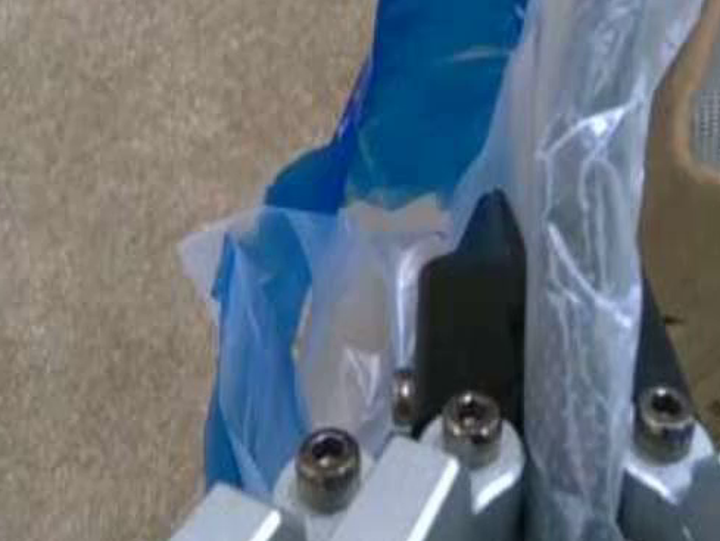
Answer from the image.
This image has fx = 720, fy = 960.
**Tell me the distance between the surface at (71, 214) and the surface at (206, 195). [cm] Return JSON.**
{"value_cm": 7.3}

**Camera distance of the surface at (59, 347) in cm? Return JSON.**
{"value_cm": 39.8}

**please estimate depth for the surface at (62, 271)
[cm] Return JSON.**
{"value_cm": 41.1}

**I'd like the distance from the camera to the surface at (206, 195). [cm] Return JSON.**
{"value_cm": 43.7}

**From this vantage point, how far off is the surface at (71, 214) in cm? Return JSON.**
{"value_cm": 42.2}

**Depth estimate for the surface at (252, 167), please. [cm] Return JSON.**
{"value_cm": 44.8}

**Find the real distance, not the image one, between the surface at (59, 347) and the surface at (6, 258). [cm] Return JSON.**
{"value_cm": 4.8}

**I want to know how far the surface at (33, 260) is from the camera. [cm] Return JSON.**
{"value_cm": 41.1}

